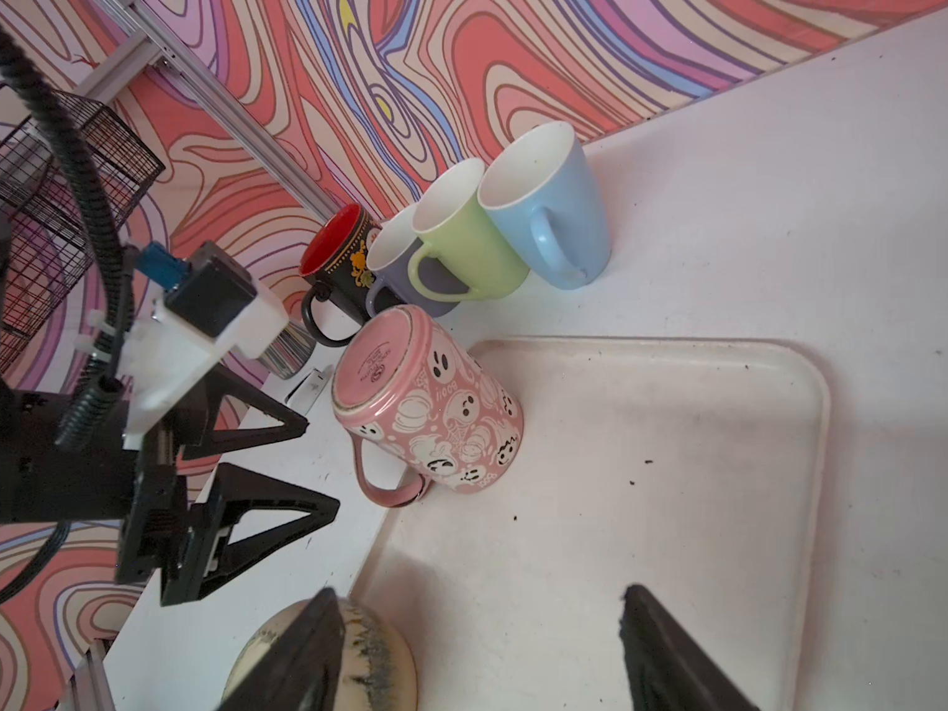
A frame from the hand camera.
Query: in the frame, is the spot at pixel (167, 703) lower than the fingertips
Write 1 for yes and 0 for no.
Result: 1.
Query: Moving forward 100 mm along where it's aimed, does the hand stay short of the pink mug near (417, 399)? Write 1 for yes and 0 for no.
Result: 1
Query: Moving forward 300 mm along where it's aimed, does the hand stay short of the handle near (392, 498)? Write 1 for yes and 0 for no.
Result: 0
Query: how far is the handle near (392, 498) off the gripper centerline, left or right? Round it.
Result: It comes to 6 cm left.
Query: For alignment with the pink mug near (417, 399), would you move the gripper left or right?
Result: Left, as far as I can tell.
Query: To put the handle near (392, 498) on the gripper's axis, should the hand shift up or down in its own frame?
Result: It's down.
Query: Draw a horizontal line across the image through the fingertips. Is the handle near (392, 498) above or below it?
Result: In the image, the handle near (392, 498) is above the fingertips.
